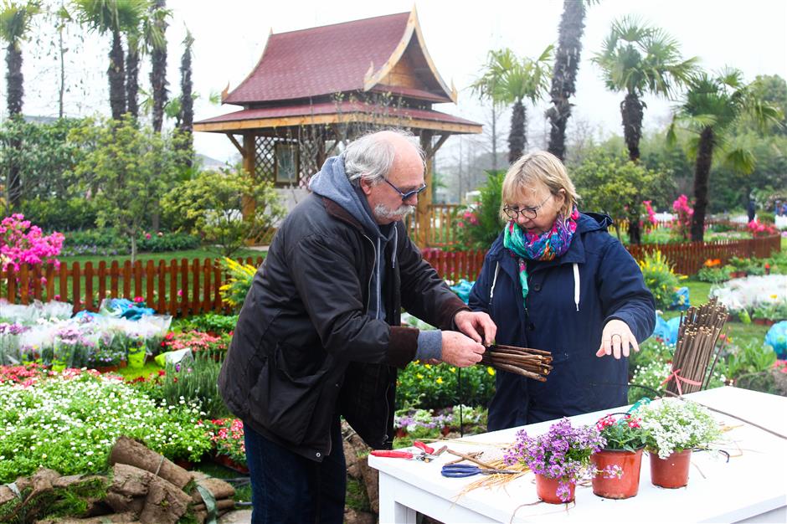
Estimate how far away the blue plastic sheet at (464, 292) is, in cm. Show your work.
Edges: (472, 281), (465, 303)
Physical size parallel to the image plane ≈ 26.5 cm
Size in the image = √((472 - 465)² + (303 - 281)²) = 23 px
Focal length ≈ 800 px
Distance from the camera = focal length × physical size / size in the image = 800 × 26.5 / 23 = 921.7 cm
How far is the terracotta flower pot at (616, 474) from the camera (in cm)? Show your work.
Edges: (591, 473), (640, 473)
Physical size parallel to the image plane ≈ 12.9 cm
Size in the image = 640 - 591 = 49 px
Distance from the camera = focal length × physical size / size in the image = 800 × 12.9 / 49 = 210.6 cm
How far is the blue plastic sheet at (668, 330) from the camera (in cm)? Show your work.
Edges: (676, 316), (671, 346)
Physical size parallel to the image plane ≈ 29.4 cm
Size in the image = √((676 - 671)² + (346 - 316)²) = 30 px
Distance from the camera = focal length × physical size / size in the image = 800 × 29.4 / 30 = 784.0 cm
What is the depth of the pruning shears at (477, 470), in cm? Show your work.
Edges: (440, 471), (520, 472)
Physical size parallel to the image plane ≈ 22.5 cm
Size in the image = √((520 - 440)² + (472 - 471)²) = 80 px
Distance from the camera = focal length × physical size / size in the image = 800 × 22.5 / 80 = 225.0 cm
